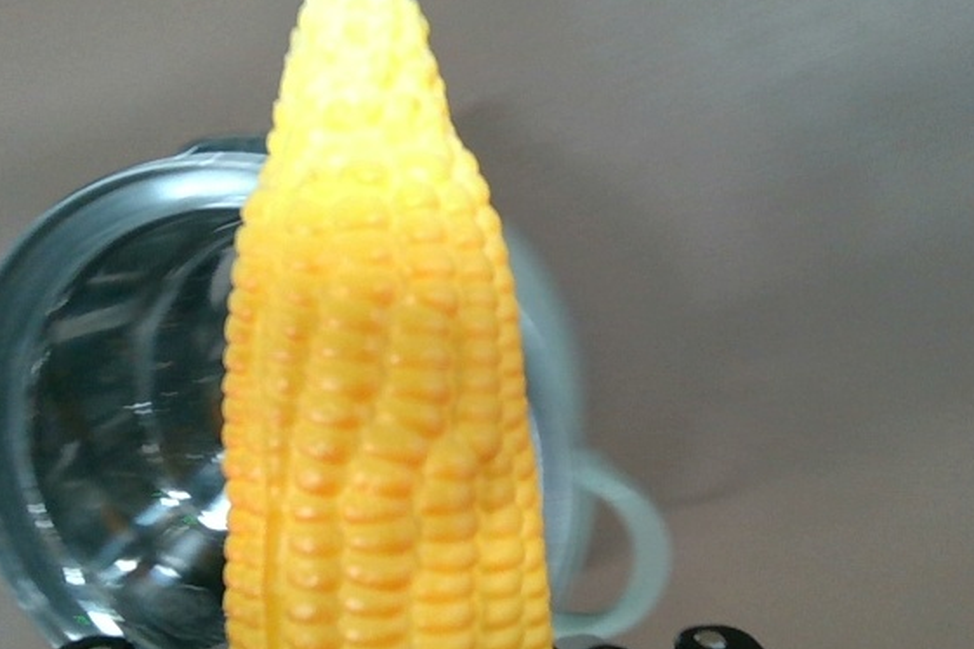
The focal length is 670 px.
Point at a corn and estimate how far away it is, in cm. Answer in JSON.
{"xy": [389, 599], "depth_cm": 8.7}
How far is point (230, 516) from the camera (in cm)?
9.6
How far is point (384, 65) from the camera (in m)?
0.099
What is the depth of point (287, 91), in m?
0.104
